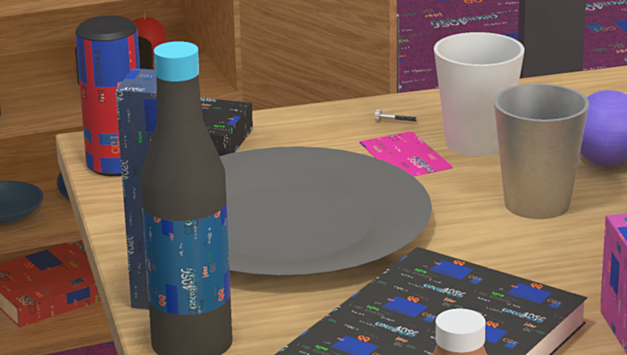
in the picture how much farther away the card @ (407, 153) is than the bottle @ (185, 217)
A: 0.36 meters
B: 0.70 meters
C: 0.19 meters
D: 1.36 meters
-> A
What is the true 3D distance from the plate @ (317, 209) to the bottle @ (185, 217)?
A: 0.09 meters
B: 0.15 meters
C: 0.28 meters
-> C
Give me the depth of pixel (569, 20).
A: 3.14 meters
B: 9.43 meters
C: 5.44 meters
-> A
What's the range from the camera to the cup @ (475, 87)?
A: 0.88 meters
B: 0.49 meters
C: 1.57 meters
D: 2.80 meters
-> C
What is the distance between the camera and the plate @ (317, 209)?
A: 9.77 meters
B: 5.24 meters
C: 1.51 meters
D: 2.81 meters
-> C
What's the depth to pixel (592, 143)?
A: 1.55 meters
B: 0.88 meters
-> A
